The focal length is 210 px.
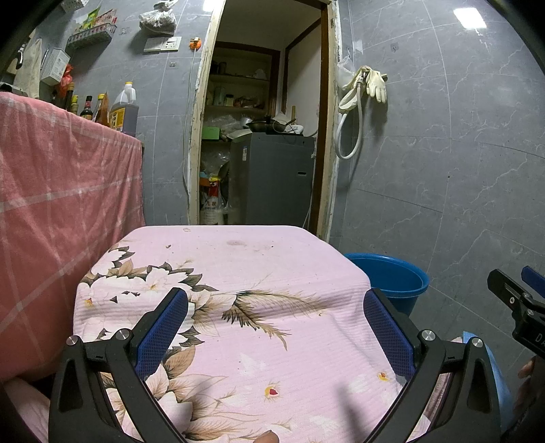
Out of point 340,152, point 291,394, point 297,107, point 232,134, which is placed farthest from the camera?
point 232,134

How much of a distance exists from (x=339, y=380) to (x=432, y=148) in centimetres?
88.3

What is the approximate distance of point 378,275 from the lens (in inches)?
23.16

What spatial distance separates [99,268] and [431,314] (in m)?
1.06

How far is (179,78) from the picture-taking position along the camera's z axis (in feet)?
2.19

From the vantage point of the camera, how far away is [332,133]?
102.9cm

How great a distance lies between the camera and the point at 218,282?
264 millimetres

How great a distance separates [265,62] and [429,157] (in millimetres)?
2192

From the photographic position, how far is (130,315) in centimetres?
18.3

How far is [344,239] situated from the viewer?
1.20 metres

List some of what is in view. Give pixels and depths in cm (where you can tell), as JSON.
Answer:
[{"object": "grey metal cabinet", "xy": [272, 177], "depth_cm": 137.1}, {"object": "pink checked cloth", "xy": [60, 204]}]

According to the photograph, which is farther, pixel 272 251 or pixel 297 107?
pixel 297 107

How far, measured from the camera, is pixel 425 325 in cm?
65.2

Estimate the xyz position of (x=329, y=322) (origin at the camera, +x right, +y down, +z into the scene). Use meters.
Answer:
(0.066, 0.110, 0.226)

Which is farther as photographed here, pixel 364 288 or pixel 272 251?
pixel 272 251

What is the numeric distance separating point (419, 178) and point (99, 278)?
1028 millimetres

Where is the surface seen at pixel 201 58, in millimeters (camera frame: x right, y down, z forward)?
(-330, -781, 667)

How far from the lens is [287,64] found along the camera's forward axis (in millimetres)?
1758
